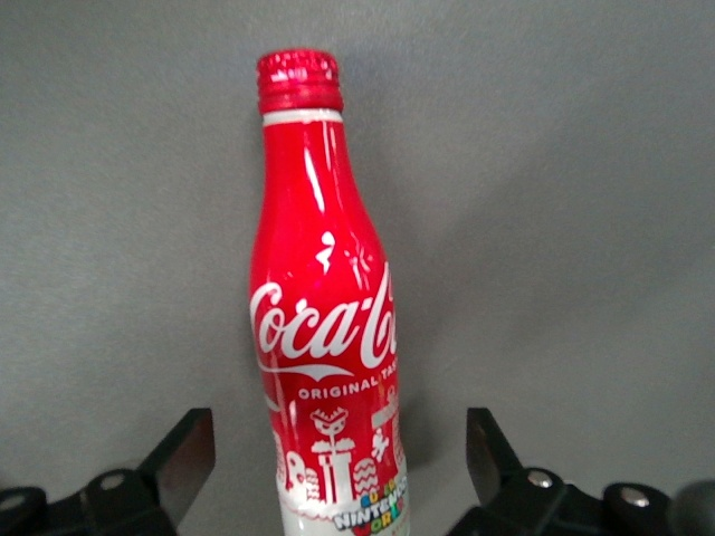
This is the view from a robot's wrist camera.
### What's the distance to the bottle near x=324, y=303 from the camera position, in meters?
0.129 metres, roughly.

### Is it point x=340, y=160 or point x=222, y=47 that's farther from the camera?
The farther one is point x=222, y=47.

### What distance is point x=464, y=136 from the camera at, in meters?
0.180 metres.

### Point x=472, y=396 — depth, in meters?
Roughly 0.202 metres from the viewpoint.

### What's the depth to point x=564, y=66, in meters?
Roughly 0.181 metres.

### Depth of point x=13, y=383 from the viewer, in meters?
Close to 0.171 metres.

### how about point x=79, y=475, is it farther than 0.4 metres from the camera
nope

